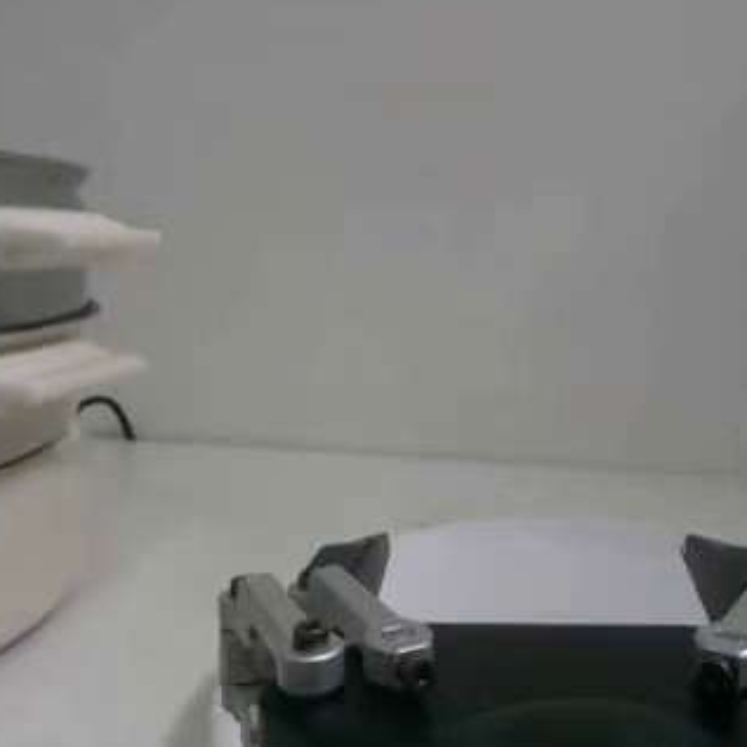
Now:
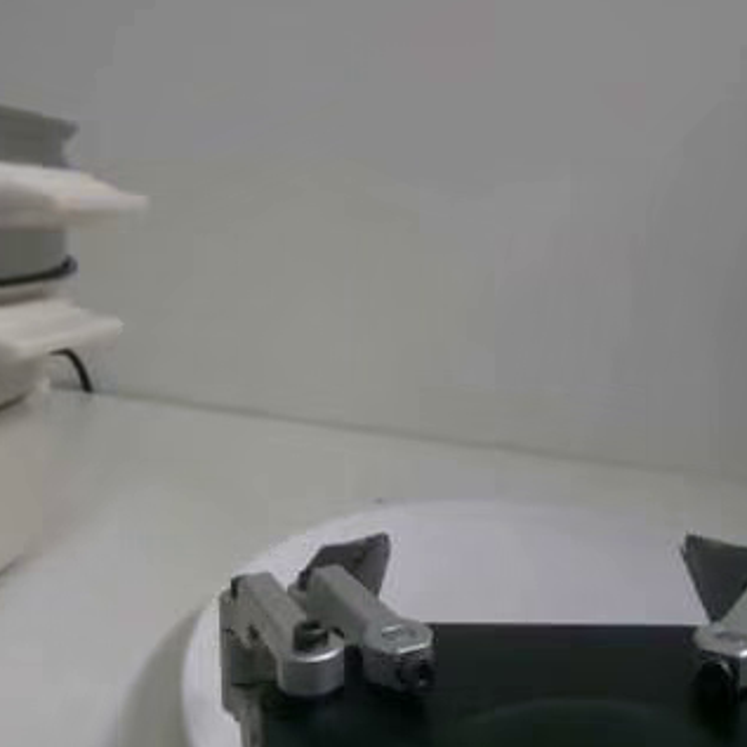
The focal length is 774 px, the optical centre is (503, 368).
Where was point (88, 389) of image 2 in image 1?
[129, 437]
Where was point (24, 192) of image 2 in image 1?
[30, 234]
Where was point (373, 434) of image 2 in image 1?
[414, 461]
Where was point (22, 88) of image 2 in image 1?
[49, 146]
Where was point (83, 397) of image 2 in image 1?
[124, 444]
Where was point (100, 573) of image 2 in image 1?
[139, 618]
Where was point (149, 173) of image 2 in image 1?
[175, 217]
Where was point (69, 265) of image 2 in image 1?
[91, 306]
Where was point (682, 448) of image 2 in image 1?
[734, 453]
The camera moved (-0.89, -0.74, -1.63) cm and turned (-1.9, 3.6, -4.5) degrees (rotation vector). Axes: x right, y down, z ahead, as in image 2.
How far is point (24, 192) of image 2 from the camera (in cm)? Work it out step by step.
Same point in image 1: (30, 234)
Lens distortion: small
Corrected for the turn = (30, 234) rotated by (1.9, -3.6, 4.5) degrees = (-29, 161)
Parallax in x = -29 - 24 = -53 px
Pixels from centre = -29 - 503 = -532 px
Depth = (focal length · move right - pixels from centre · move ahead) / parallax = (774 · (-0.89) - (-532) · (-1.63)) / (-53) = (-688.86 - 867.16) / (-53) = -1556.02 / (-53) = 29.4 cm
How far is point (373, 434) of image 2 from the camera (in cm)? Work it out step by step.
Same point in image 1: (414, 461)
Lens distortion: small
Corrected for the turn = (414, 461) rotated by (1.9, -3.6, 4.5) degrees = (359, 427)
Parallax in x = 359 - 373 = -14 px
Pixels from centre = 359 - 503 = -144 px
Depth = (focal length · move right - pixels from centre · move ahead) / parallax = (774 · (-0.89) - (-144) · (-1.63)) / (-14) = (-688.86 - 234.72) / (-14) = -923.58 / (-14) = 66.0 cm
